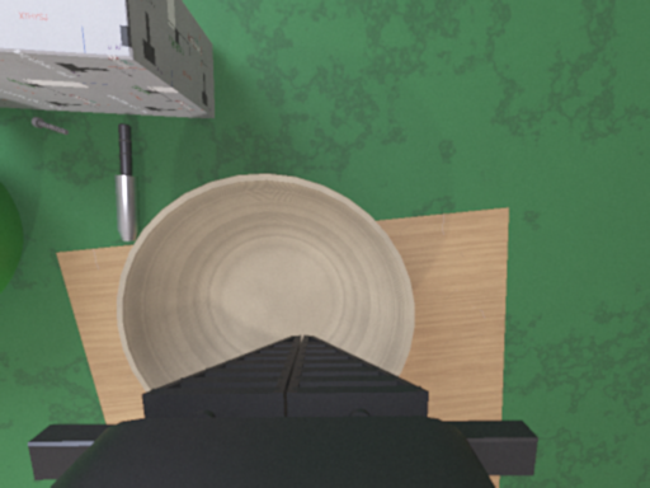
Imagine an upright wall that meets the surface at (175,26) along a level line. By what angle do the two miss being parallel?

0°

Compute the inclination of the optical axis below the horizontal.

79°

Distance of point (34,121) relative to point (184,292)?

13.2 centimeters

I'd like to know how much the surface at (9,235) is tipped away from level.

66°

